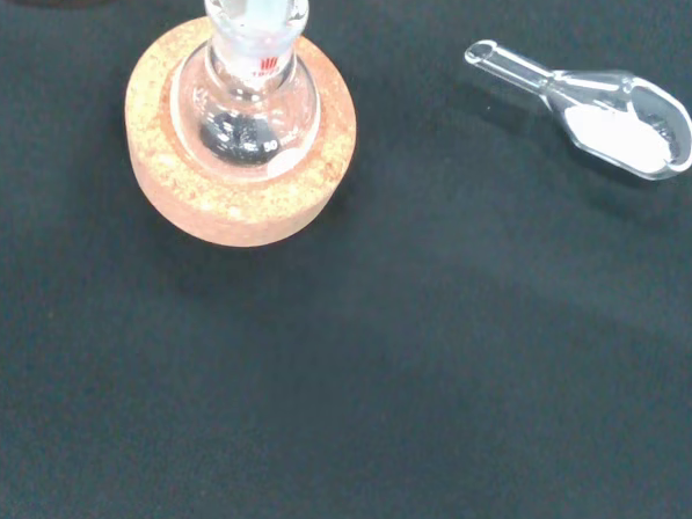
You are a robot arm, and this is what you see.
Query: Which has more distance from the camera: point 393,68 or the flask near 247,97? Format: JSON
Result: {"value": "point 393,68"}
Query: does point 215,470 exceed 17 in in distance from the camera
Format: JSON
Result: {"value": false}
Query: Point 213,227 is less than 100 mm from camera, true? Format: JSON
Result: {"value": false}
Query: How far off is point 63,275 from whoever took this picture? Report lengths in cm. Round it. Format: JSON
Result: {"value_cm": 24}
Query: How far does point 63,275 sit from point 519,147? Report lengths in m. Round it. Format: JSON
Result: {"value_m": 0.19}
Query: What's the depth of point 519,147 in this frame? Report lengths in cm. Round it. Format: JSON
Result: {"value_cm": 30}
